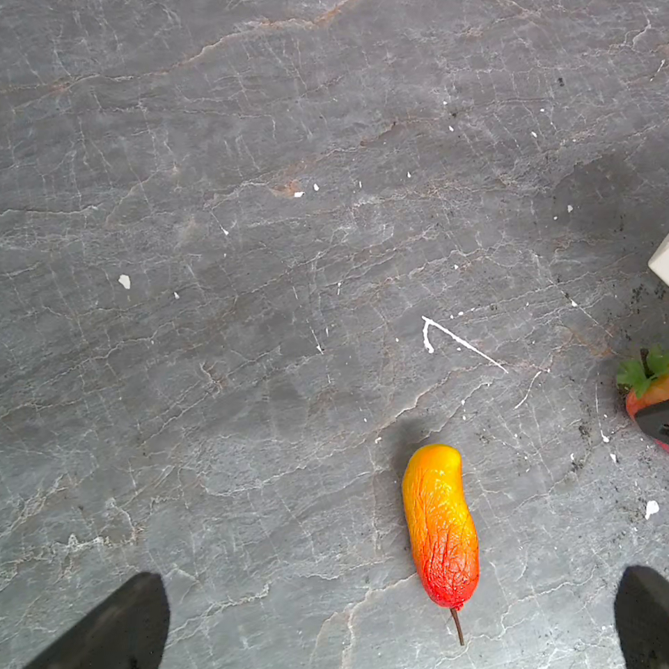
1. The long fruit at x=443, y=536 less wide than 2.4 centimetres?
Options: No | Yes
No
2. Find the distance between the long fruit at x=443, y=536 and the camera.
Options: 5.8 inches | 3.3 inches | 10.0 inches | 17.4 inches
10.0 inches
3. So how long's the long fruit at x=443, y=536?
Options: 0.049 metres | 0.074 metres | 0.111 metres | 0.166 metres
0.111 metres
